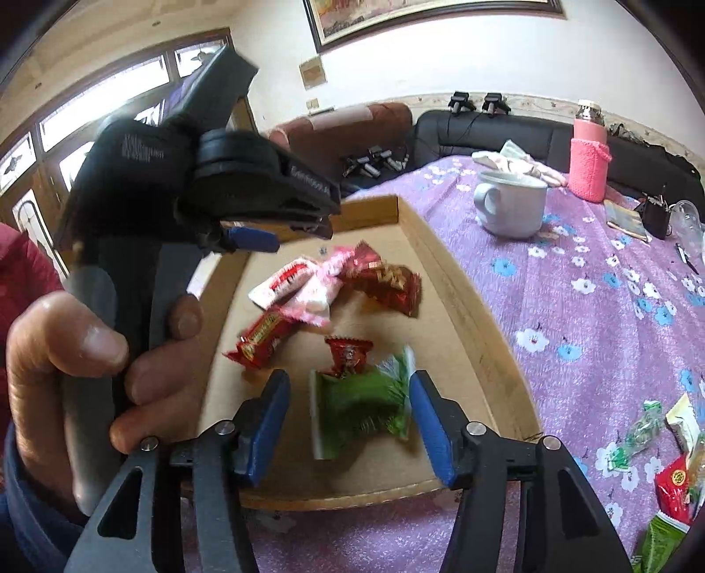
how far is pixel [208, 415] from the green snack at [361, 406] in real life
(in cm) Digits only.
11.6
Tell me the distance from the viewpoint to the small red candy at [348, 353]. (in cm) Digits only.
16.3
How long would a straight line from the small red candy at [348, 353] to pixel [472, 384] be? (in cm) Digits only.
8.0
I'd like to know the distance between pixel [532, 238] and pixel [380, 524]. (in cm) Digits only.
30.4
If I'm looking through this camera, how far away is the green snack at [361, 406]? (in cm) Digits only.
12.6
